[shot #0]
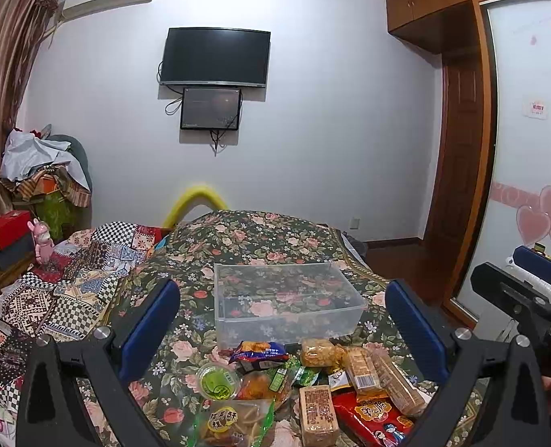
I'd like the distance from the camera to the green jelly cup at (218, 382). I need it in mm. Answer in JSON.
{"value_mm": 269}
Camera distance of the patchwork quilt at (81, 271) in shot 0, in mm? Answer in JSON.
{"value_mm": 742}
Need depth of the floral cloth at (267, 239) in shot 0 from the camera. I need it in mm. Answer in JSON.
{"value_mm": 892}
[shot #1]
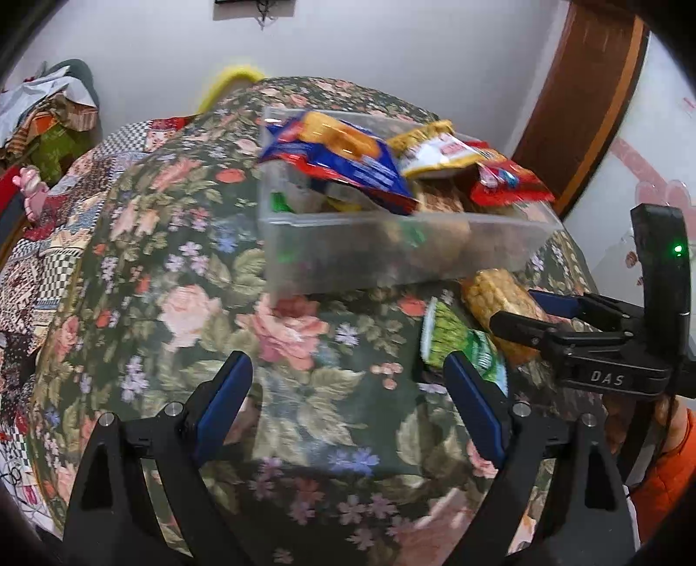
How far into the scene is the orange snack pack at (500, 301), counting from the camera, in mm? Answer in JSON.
{"value_mm": 166}
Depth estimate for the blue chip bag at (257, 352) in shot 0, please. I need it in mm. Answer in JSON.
{"value_mm": 300}
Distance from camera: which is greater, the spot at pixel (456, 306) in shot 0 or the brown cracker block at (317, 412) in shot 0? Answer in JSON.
{"value": "spot at pixel (456, 306) in shot 0"}
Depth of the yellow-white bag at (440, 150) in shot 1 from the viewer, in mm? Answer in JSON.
{"value_mm": 174}
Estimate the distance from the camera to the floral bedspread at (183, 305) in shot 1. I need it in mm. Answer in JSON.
{"value_mm": 156}
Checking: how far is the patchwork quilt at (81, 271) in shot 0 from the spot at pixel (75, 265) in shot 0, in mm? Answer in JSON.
{"value_mm": 78}
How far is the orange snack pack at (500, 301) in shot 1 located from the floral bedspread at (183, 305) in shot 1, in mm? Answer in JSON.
{"value_mm": 219}
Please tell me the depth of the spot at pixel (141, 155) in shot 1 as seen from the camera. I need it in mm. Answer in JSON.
{"value_mm": 604}
